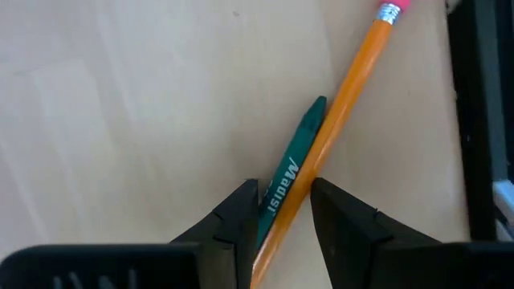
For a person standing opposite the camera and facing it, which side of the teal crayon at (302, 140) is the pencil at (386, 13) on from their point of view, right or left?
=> left
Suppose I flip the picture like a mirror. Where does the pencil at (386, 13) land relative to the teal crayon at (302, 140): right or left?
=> left
